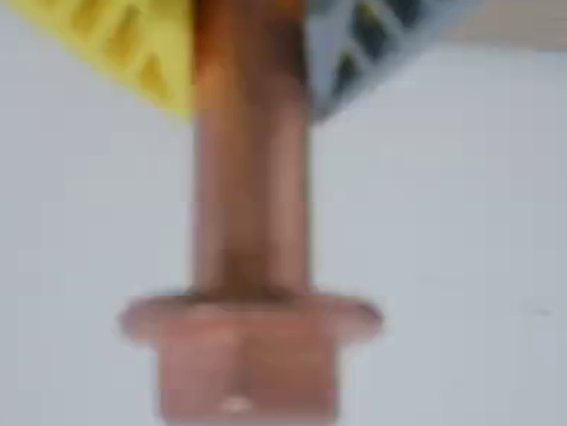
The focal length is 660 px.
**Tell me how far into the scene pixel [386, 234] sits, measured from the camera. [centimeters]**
42.0 centimeters.

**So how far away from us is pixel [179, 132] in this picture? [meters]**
0.406 meters.

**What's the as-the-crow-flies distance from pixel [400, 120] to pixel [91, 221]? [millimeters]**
202 millimeters.

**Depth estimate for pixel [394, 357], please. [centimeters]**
41.9 centimeters.

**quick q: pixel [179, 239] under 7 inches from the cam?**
No.

